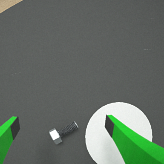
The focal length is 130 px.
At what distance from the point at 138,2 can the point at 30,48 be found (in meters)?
0.513

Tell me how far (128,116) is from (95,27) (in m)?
0.238

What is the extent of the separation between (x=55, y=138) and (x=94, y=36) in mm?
239

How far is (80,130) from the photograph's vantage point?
167mm

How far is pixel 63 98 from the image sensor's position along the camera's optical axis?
0.194m

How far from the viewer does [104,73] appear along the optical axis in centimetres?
22.2

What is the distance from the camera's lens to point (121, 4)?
414 millimetres

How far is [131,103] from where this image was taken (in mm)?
189

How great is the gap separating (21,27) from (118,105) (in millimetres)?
342

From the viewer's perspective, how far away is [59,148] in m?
0.152

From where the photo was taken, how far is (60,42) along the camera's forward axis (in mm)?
273

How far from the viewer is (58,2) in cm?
42.8

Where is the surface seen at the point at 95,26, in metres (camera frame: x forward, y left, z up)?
(0.312, -0.040, 0.148)

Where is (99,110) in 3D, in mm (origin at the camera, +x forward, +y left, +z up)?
(179, -27, -42)
